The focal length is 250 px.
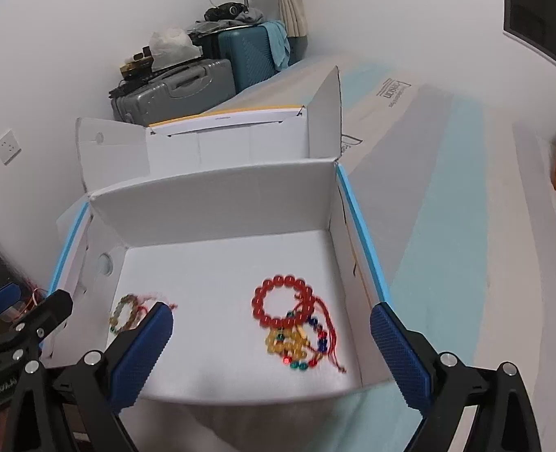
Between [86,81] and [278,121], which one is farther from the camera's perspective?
[86,81]

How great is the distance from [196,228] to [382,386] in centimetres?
31.0

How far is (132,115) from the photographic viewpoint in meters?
0.658

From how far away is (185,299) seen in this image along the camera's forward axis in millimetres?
299

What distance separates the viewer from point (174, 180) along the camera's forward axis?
0.907 feet

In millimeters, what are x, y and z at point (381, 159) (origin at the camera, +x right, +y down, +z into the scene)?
(223, -146, 498)

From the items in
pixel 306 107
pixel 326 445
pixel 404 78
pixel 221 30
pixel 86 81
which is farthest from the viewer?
pixel 404 78

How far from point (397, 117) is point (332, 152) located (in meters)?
0.518

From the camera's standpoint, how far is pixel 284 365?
0.241 meters

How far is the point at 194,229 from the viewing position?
34.1cm

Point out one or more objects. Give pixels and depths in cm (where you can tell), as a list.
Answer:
- red bead bracelet [285,301]
- pale mattress [451,200]: 40.4 cm

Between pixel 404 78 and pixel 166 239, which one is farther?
pixel 404 78

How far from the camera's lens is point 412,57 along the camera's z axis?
0.820 metres

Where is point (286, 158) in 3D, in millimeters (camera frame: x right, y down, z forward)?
(18, -136, 491)

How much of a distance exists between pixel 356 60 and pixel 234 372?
4.197 feet

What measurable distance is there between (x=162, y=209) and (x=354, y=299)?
0.260 meters

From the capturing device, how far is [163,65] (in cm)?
69.9

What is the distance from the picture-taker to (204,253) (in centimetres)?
34.6
